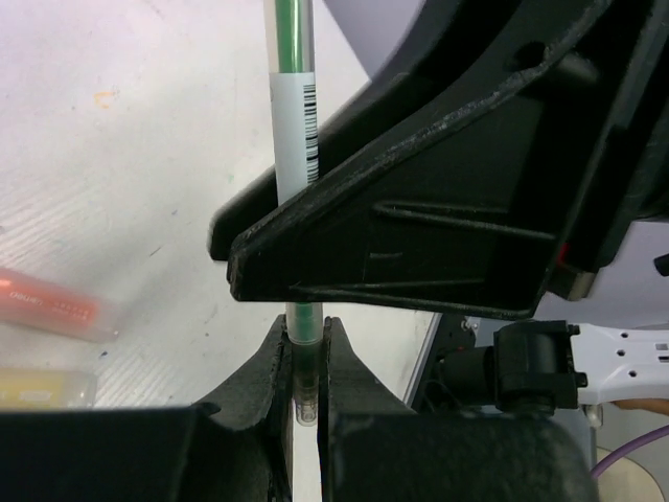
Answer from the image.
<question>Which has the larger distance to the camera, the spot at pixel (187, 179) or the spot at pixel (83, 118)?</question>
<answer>The spot at pixel (187, 179).</answer>
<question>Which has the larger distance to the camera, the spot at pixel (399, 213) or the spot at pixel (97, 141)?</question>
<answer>The spot at pixel (97, 141).</answer>
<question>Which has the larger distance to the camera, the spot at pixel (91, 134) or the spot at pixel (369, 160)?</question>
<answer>The spot at pixel (91, 134).</answer>
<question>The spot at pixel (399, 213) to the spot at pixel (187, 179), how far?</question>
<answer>253 mm.</answer>
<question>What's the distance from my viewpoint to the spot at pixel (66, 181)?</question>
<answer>240 mm.</answer>
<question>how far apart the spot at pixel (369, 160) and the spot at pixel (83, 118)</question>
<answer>251 mm.</answer>
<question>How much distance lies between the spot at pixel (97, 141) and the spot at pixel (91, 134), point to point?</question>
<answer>6 mm.</answer>
